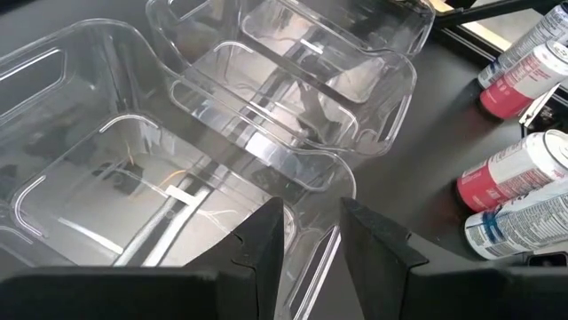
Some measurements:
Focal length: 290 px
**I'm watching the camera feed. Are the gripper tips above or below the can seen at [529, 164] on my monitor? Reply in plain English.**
The gripper tips appear below the can seen at [529, 164] in the image.

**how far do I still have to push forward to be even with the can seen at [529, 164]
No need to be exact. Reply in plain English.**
235mm or so.

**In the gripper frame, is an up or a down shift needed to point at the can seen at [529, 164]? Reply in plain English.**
It's down.

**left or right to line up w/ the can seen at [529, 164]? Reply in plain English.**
For the can seen at [529, 164], it's right.

